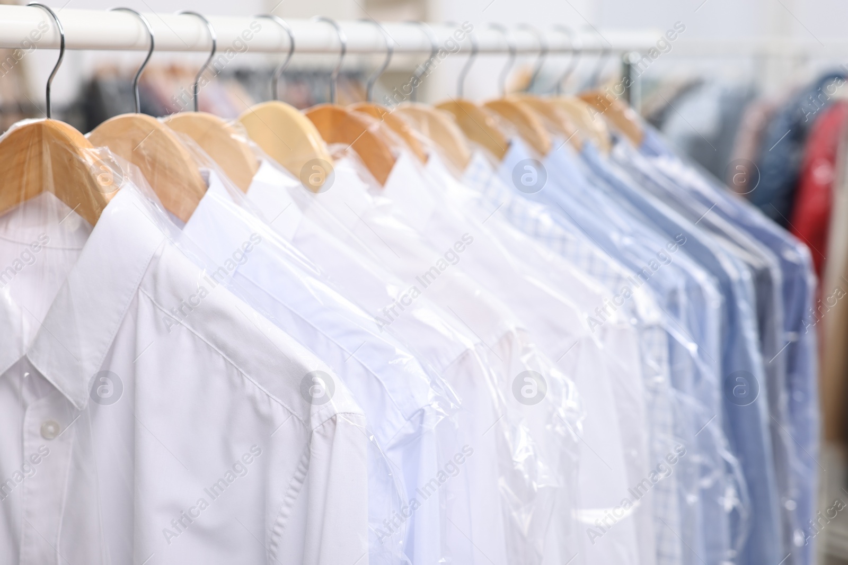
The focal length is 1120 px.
**Question:** Along the viewing direction, how far away is the shirt collar seen at (97, 296)?
(1) 65.1 centimeters
(2) 30.0 centimeters
**Answer:** (1) 65.1 centimeters

**Question:** Estimate the distance between the camera and the hanger hook seen at (146, 59).
(1) 129.3 centimeters
(2) 74.1 centimeters
**Answer:** (2) 74.1 centimeters

**Question:** Is it the case that pixel (184, 307) lies farther from the camera than pixel (760, 239)?
(1) Yes
(2) No
**Answer:** (2) No

**Question:** Give me the range from the camera to pixel (663, 261).
(1) 86.4 centimeters
(2) 33.4 centimeters
(3) 53.7 centimeters
**Answer:** (1) 86.4 centimeters

**Question:** From the camera, how far is pixel (59, 433)?
(1) 67.9 centimeters
(2) 126.6 centimeters
**Answer:** (1) 67.9 centimeters

**Question:** The shirt collar seen at (97, 296) and pixel (663, 261): distance?
(1) 26.4 centimeters
(2) 43.1 centimeters
**Answer:** (2) 43.1 centimeters

**Question:** How far off is the hanger hook seen at (146, 59) from pixel (59, 433)?
(1) 52.1 centimeters
(2) 108.2 centimeters
(3) 25.0 centimeters
(4) 12.1 centimeters
**Answer:** (3) 25.0 centimeters

